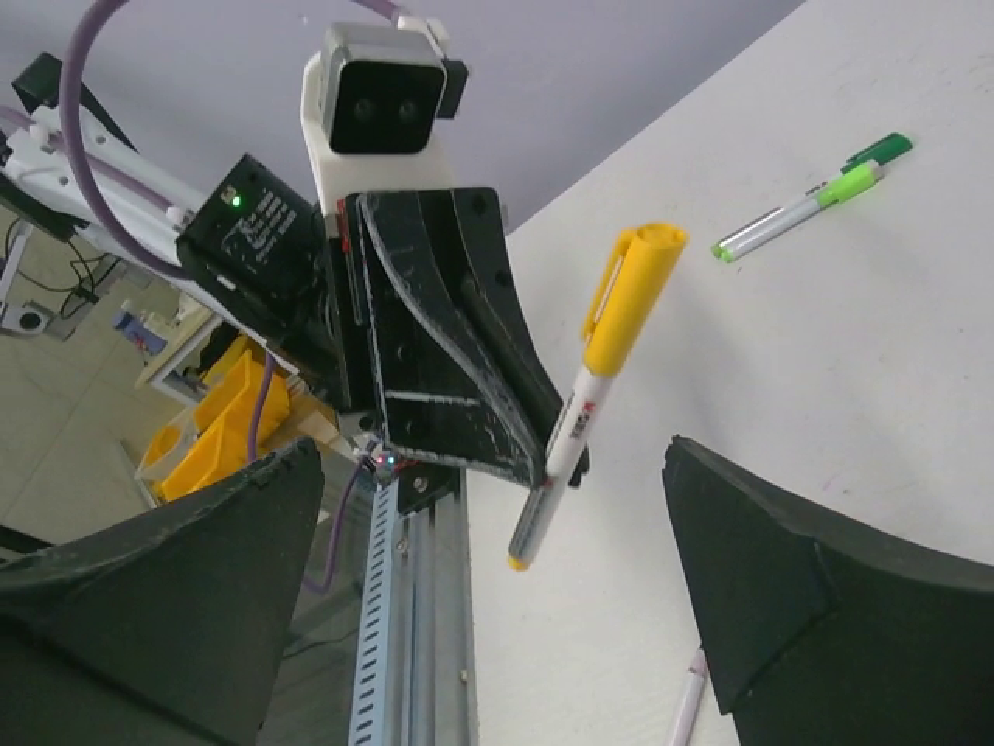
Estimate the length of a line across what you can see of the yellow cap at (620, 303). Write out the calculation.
Actual size ≈ 4.0 cm
Endpoints: (588, 367), (660, 224)
Apparent size = √((660 - 588)² + (367 - 224)²) = 160 px
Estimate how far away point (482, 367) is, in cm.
20.1
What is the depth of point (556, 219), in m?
0.675
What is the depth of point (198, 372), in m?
2.240
